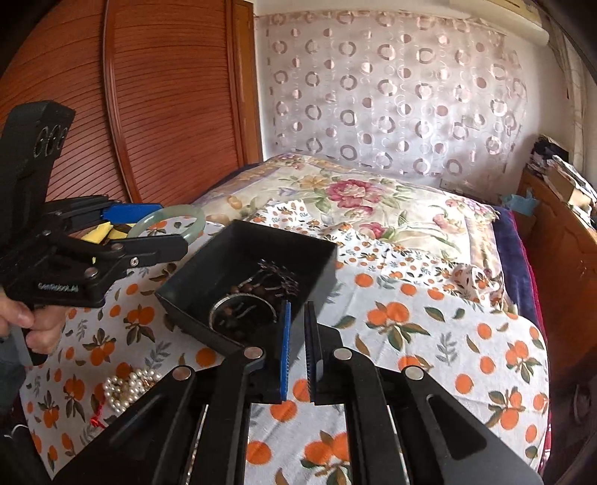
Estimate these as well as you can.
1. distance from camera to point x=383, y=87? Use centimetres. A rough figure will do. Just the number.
138
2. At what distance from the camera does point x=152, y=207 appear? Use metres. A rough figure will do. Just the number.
0.17
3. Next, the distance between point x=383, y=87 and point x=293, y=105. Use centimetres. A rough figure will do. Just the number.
83
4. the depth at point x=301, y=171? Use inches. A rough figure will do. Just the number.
47
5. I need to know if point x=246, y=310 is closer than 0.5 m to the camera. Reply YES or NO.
YES
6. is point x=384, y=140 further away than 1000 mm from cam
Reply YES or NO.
YES
